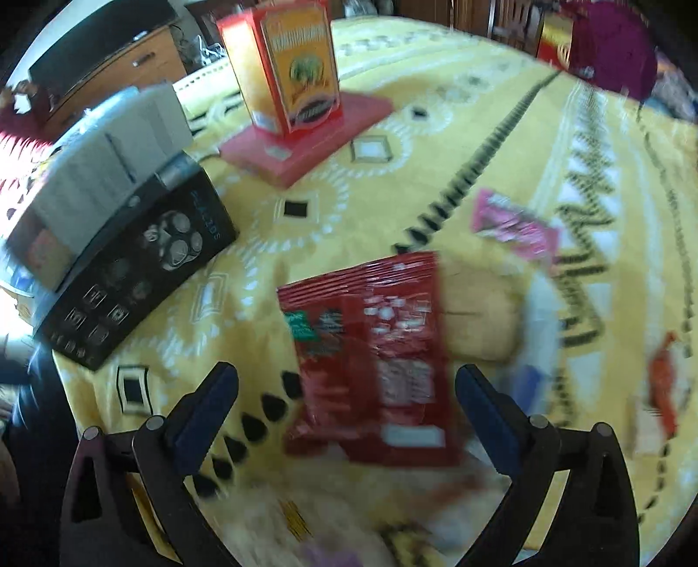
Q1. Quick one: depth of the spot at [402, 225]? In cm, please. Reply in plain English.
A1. Looks like 18.7 cm.

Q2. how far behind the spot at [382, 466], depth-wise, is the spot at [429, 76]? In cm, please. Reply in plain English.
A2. About 18.9 cm.

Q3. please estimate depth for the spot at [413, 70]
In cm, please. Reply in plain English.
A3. Approximately 31.9 cm.

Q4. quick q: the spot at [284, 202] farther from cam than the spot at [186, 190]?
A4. Yes

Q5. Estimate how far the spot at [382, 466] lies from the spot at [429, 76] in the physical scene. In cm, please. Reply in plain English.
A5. Estimated: 48.2 cm.

